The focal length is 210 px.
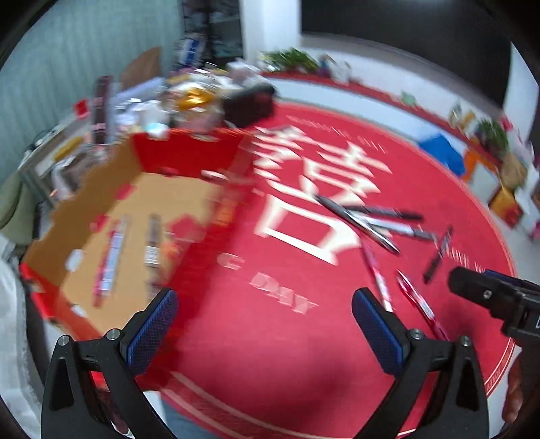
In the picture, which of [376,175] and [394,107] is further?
[394,107]

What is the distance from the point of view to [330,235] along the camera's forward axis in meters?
0.25

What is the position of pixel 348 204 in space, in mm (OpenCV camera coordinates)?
(119, -38, 279)

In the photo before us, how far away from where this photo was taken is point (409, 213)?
25.6 centimetres

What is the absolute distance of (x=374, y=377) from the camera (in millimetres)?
142

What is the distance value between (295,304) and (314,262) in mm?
54

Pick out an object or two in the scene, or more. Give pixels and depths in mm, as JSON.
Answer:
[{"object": "shallow cardboard box", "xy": [135, 216], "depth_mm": 278}, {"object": "low red-edged ledge", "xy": [354, 86], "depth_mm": 1312}, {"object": "round red cloth", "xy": [304, 338], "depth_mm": 176}, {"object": "black box", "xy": [248, 103], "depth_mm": 396}]

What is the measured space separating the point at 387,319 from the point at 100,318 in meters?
0.28

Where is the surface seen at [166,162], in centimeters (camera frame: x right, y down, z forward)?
(-16.9, -11.8, 31.3)

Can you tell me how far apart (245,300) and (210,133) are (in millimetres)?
214

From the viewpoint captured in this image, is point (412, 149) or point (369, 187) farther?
point (412, 149)

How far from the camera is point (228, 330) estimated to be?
0.598 feet

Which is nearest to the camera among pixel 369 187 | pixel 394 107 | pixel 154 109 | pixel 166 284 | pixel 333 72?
pixel 166 284

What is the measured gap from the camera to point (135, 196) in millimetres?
310

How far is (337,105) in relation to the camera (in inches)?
56.09

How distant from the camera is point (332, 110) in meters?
1.48

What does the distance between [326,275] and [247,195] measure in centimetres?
14.0

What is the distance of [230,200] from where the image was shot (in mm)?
212
